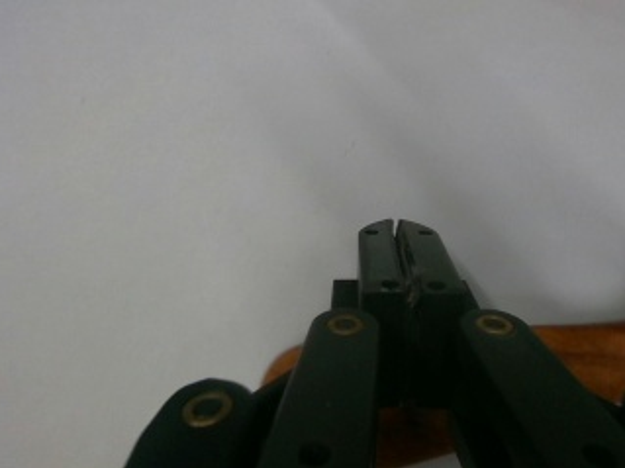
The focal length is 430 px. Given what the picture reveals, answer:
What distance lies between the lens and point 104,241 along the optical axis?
12.9cm

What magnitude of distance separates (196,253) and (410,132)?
74 millimetres

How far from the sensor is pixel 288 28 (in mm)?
150

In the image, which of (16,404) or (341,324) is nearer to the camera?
(341,324)

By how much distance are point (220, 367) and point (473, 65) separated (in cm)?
12.2

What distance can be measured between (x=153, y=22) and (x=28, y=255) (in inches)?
3.50

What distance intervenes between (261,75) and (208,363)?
3.64 inches

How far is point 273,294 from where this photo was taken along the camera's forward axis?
0.389ft

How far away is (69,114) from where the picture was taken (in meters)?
0.14

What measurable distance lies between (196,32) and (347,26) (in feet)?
0.17

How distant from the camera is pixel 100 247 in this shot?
128 mm

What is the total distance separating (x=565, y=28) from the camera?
0.459ft

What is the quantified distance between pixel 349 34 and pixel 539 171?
79 mm

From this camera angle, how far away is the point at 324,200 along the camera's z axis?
0.415 feet

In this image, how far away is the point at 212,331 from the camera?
0.12 metres

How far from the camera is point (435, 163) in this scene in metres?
0.13

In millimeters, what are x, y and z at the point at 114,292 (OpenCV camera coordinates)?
(-55, 16, 123)

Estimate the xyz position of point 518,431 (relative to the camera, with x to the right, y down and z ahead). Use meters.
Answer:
(0.026, 0.025, 0.051)

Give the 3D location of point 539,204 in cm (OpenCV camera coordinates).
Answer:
(6.7, -0.9, 12.0)

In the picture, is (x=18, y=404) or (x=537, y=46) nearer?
(x=18, y=404)

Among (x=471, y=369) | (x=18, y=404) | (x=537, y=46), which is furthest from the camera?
(x=537, y=46)

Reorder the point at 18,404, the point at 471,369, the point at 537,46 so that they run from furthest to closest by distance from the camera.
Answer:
1. the point at 537,46
2. the point at 18,404
3. the point at 471,369

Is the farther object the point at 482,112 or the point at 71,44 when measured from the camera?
the point at 71,44
